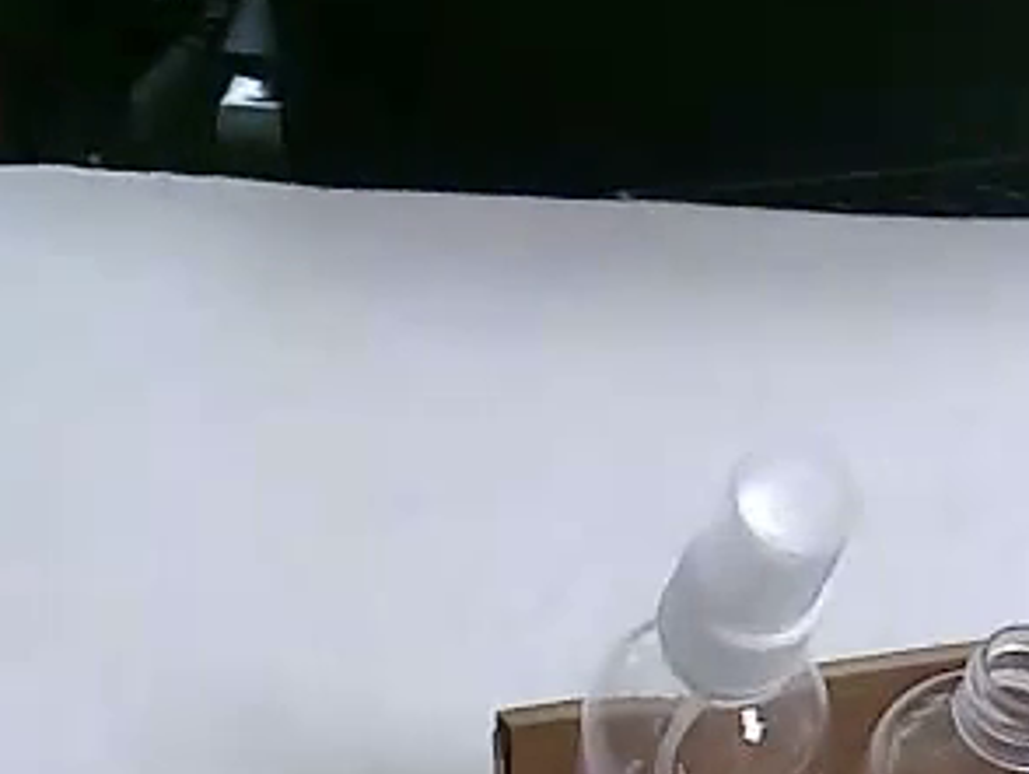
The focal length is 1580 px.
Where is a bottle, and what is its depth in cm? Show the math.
Location: (705, 712)
Edges: (581, 725), (824, 753)
Size in the image = √((824 − 581)² + (753 − 725)²) = 245 px
True size ≈ 4.2 cm
Distance = focal length × true size ÷ size in the image = 1580 × 4.2 ÷ 245 = 27.1 cm
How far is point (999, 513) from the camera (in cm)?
43.4
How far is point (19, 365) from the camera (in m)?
0.43
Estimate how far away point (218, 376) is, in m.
0.44
